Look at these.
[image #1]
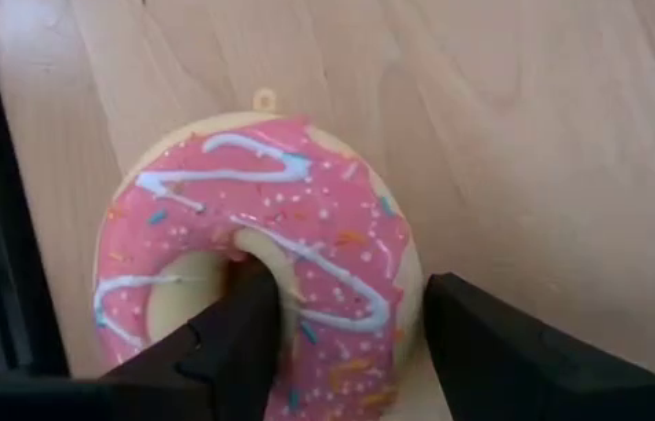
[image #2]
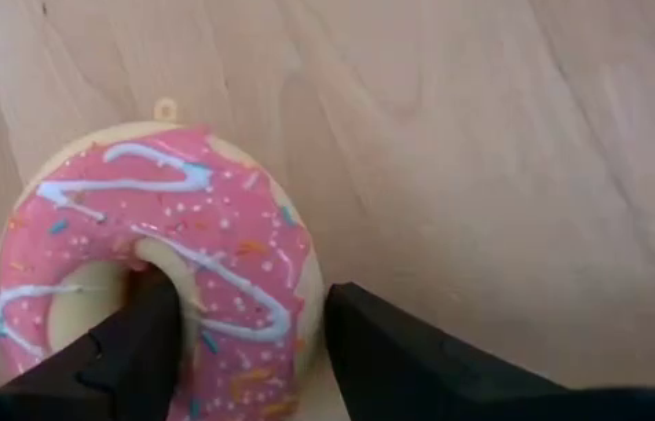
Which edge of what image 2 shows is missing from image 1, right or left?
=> right
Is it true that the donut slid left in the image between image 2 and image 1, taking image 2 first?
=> no
